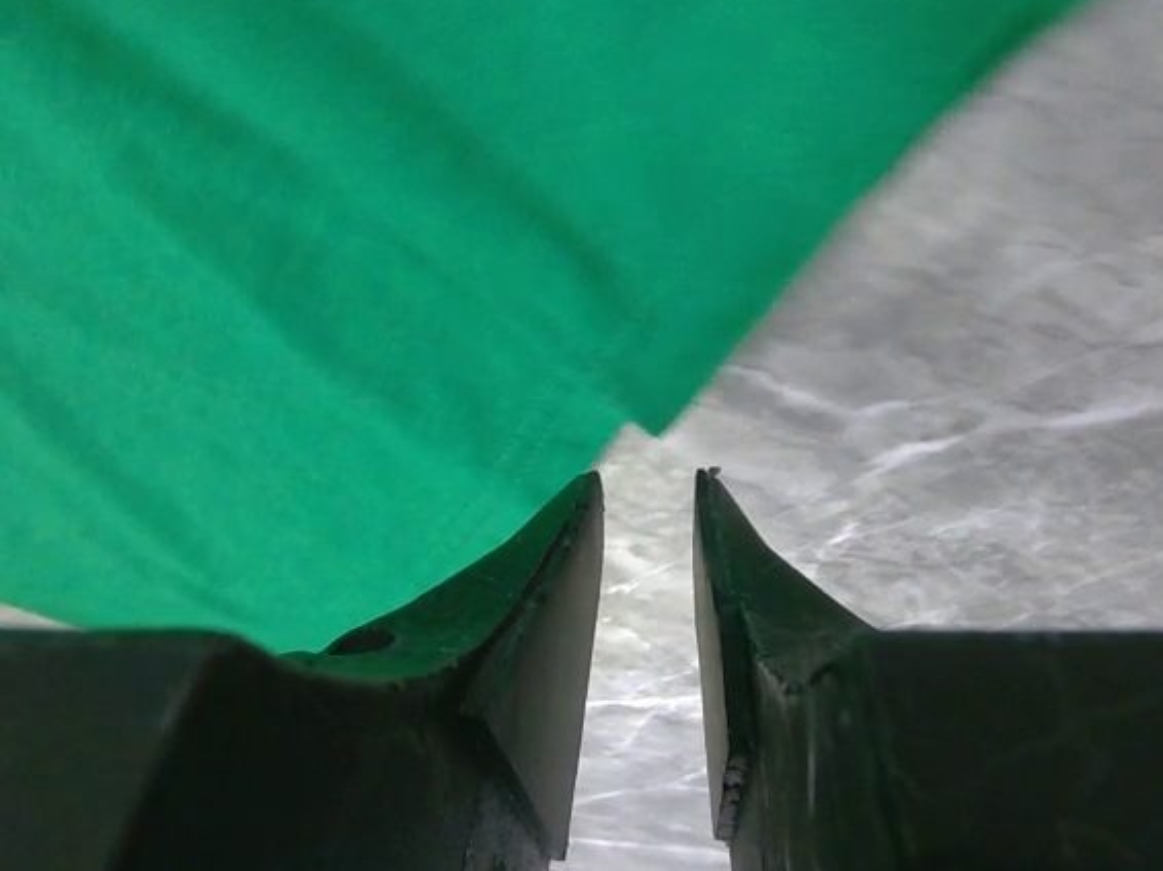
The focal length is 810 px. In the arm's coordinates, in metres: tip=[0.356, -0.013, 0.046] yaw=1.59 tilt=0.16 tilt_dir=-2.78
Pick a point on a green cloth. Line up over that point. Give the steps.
Green cloth: at (395, 200)
Going straight down, the gripper lands at: (659, 373)
Offset right in the image: about -0.047 m
Offset up in the image: about 0.041 m
Image right, in the arm's axes = (cos(yaw), sin(yaw)) = (cos(1.59), sin(1.59)) = (-0.019, 1.000)
Image up, in the arm's axes = (-sin(yaw), cos(yaw)) = (-1.000, -0.019)
Move = offset right * image right + offset up * image up = -0.047 * (-0.019, 1.000) + 0.041 * (-1.000, -0.019) = (-0.040, -0.048) m
Target = tip + move = (0.356, -0.013) + (-0.040, -0.048) = (0.316, -0.061) m
Distance to move = sqrt((-0.040)^2 + (-0.048)^2) = 0.062 m
Lined up before the move (within 0.02 m)? 0.062 >= 0.02, so no
